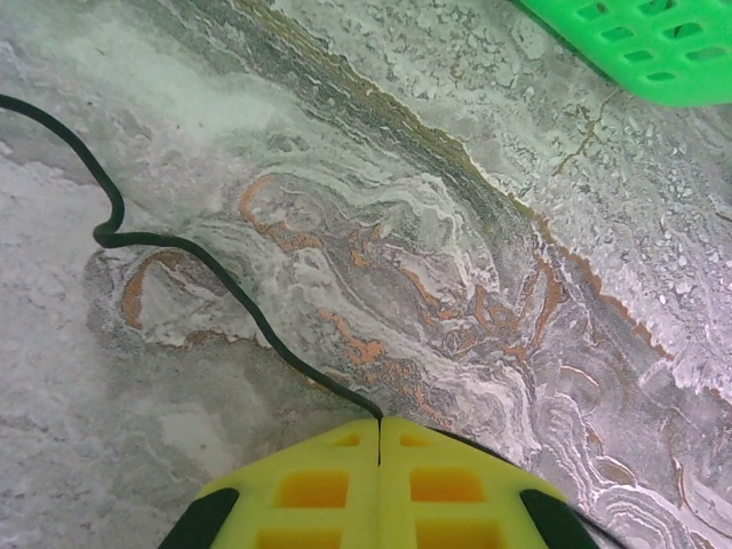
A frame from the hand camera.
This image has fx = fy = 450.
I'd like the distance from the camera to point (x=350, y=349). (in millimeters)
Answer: 92 mm
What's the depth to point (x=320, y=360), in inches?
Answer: 3.5 in
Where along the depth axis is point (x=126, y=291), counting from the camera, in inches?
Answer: 3.0 in
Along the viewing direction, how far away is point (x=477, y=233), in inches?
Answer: 4.0 in
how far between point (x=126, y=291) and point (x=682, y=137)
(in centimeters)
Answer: 14.6 cm
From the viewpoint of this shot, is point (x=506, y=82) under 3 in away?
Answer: nope
